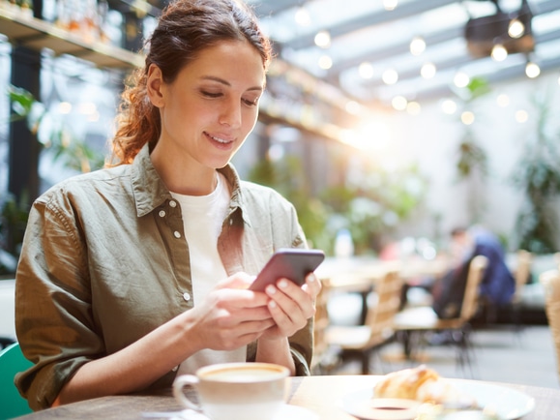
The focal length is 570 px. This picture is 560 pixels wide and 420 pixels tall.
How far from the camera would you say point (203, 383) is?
2.09 feet

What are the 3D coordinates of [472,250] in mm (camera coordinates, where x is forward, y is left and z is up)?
(5730, -1949, -407)

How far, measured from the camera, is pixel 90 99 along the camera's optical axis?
436cm

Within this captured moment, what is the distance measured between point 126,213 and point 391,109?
10.5 m

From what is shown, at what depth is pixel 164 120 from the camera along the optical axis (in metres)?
1.23

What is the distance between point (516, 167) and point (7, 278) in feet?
26.6

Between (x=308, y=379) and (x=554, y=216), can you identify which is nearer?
(x=308, y=379)

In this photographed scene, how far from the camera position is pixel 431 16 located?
28.5ft

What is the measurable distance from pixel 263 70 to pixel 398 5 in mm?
7616

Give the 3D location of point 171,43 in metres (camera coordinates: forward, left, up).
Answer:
(1.19, 0.22, 0.34)

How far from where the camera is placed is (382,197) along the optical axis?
394 inches

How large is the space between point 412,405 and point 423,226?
32.8ft

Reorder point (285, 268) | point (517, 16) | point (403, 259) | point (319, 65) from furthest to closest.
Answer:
point (319, 65) → point (403, 259) → point (517, 16) → point (285, 268)

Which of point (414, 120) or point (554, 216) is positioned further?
point (414, 120)

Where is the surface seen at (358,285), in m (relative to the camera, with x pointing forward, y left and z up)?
(4.73, -0.65, -0.63)

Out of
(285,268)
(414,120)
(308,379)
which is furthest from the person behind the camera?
(414,120)

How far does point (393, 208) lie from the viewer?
9899 millimetres

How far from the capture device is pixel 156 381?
1.04 metres

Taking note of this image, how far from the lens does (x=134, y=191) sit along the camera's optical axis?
120 centimetres

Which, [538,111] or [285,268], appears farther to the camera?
[538,111]

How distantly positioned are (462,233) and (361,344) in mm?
3525

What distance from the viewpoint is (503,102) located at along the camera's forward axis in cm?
974
